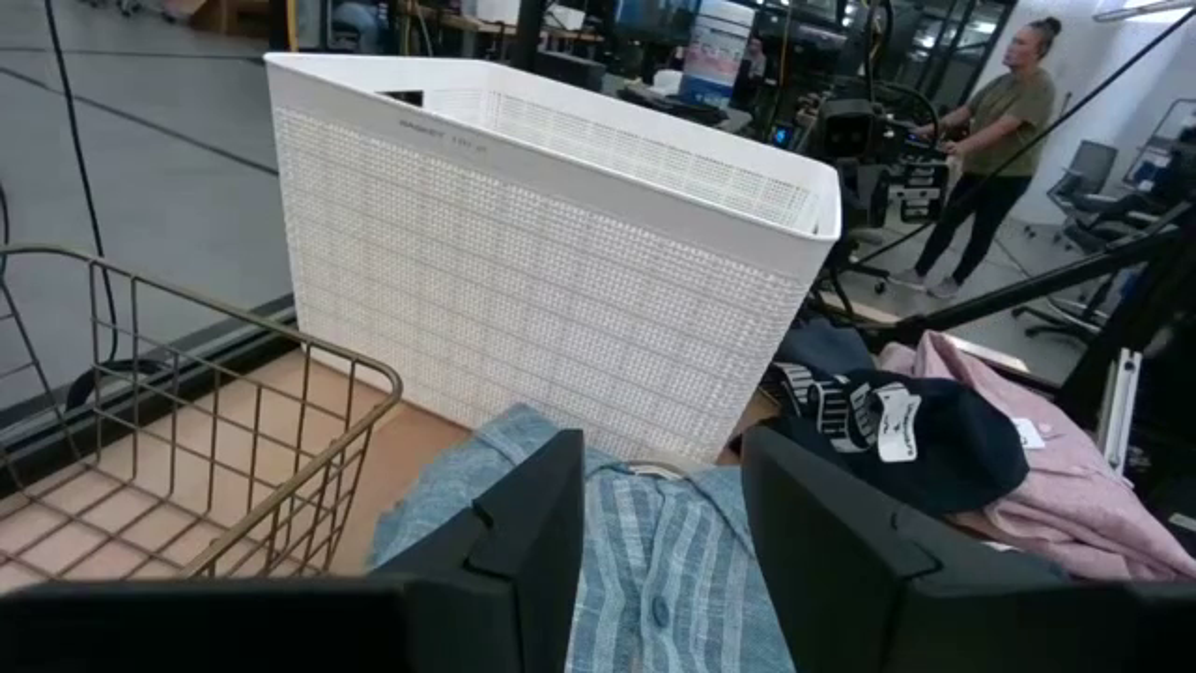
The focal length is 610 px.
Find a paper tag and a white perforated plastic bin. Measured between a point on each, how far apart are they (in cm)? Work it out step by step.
Paper tag: pixel (894, 436), depth: about 49.0 cm
White perforated plastic bin: pixel (557, 245), depth: about 34.9 cm
Gap across the image: about 29.4 cm
Depth gap = 49.0 - 34.9 = 14.1 cm
Straight-line distance = sqrt(gap across the image^2 + depth gap^2) = sqrt(29.4^2 + 14.1^2) = 32.6 cm
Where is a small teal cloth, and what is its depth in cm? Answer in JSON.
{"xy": [675, 614], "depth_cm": 26.2}
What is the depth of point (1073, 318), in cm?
355.1
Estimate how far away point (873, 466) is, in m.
0.473
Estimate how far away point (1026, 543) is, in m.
0.466
